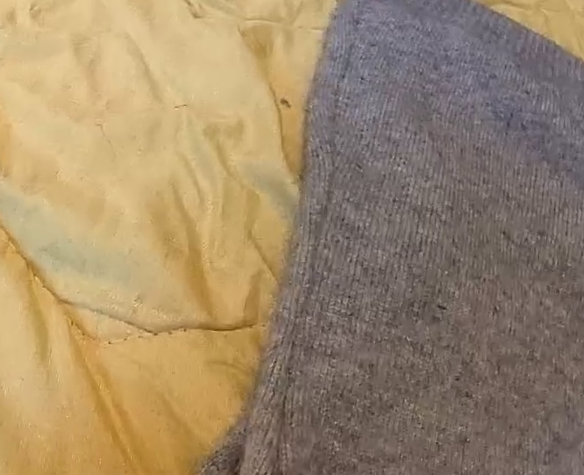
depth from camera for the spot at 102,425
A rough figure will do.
15 centimetres
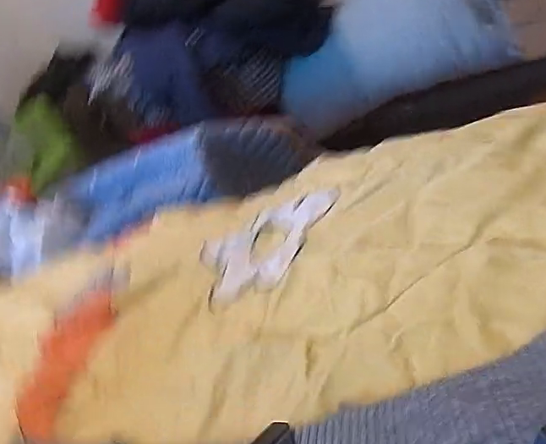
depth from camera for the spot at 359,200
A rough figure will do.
39 centimetres
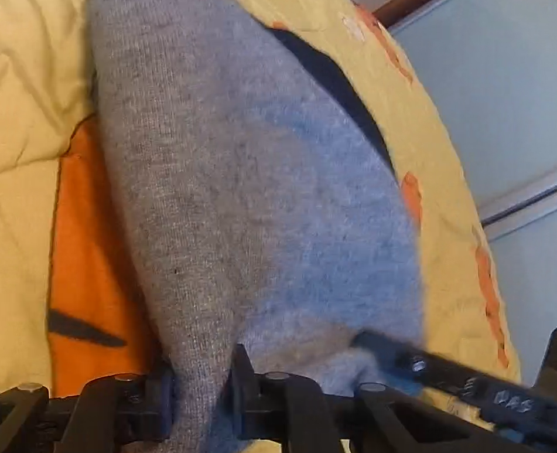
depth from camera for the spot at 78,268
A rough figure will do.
14 centimetres
